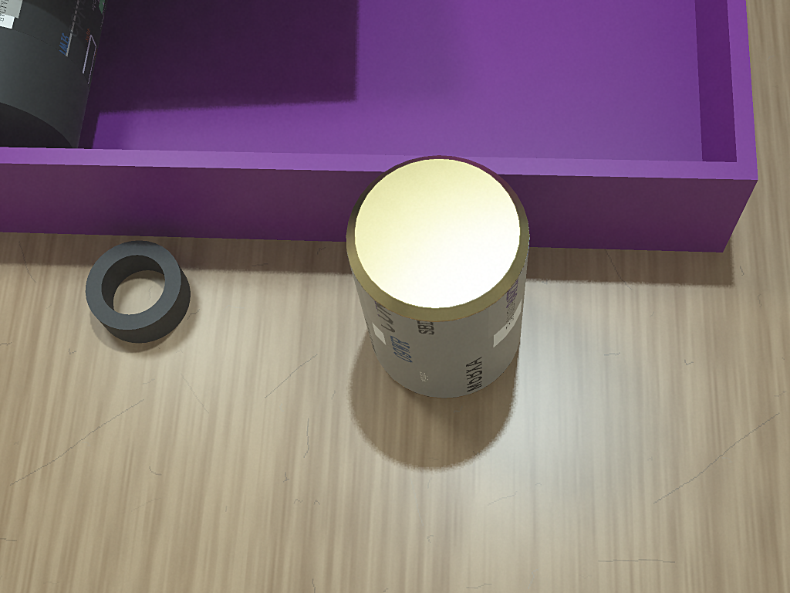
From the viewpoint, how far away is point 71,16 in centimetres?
54.4

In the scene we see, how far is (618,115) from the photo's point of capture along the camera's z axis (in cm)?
57.0

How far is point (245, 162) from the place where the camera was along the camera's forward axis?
493 millimetres

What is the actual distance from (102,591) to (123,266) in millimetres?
159

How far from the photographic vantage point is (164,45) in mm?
609

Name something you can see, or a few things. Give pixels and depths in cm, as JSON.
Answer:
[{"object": "can", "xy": [440, 272], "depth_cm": 42.7}]

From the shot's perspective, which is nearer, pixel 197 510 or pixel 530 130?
pixel 197 510

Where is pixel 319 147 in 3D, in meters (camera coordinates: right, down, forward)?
(-0.040, -0.079, 0.576)

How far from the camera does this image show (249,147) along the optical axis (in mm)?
580

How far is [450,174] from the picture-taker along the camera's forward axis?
0.443 meters

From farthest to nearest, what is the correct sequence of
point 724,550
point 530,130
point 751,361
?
point 530,130 → point 751,361 → point 724,550

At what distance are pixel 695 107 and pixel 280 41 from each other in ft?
0.750

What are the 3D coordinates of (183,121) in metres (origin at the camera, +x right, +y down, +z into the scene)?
(-0.115, -0.095, 0.589)

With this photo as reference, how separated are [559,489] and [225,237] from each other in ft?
0.696

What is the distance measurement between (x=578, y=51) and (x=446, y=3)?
0.261 ft

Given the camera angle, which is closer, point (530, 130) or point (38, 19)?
point (38, 19)

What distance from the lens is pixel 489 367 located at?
494 millimetres

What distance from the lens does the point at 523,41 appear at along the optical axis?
0.593 metres
